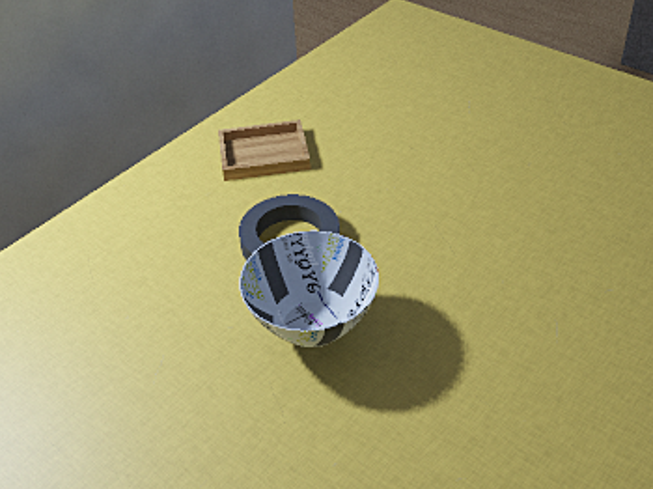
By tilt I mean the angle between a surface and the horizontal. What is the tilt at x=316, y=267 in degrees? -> 59°
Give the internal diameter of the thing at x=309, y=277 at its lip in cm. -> 13.5 cm
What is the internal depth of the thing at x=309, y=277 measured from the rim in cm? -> 6.8 cm
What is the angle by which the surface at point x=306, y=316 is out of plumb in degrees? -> 90°
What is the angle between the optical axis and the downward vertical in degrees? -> 47°
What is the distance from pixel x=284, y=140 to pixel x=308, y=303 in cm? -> 30.1 cm
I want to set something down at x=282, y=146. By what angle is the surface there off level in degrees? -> 0°
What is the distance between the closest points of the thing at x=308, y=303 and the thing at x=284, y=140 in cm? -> 20.4 cm
